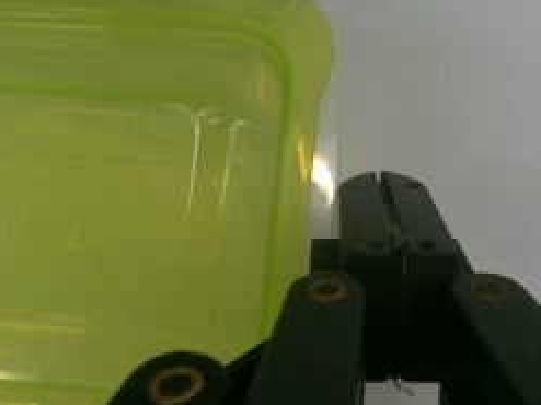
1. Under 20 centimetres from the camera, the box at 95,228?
Yes.
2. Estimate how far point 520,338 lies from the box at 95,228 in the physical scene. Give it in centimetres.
Just about 14.0 centimetres.
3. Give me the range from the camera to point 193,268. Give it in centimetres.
Roughly 15.6 centimetres.
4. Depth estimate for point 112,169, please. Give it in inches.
6.7 inches, roughly.
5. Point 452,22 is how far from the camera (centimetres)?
Close to 14.5 centimetres.
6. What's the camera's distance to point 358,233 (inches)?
That's 3.3 inches.
